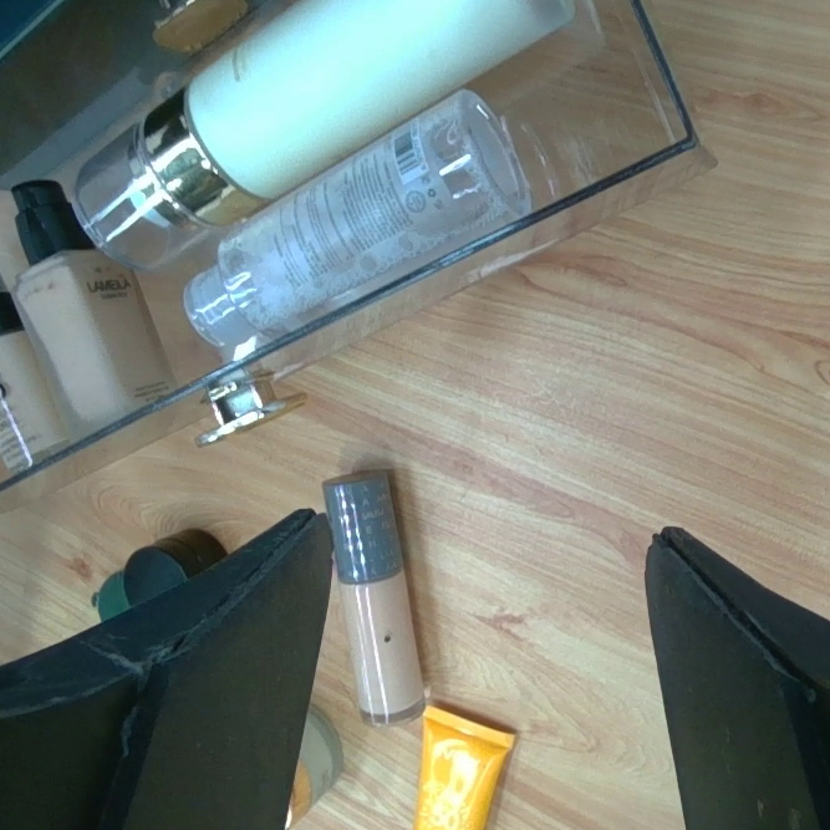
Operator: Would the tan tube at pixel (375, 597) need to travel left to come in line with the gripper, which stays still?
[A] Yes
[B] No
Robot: B
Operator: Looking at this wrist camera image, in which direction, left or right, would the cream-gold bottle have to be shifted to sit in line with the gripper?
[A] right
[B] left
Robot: A
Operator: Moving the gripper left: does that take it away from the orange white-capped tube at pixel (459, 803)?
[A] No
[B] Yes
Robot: A
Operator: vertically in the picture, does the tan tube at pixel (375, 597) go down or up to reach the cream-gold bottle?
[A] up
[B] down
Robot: A
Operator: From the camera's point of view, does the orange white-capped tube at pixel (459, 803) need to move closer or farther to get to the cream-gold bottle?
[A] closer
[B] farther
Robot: A
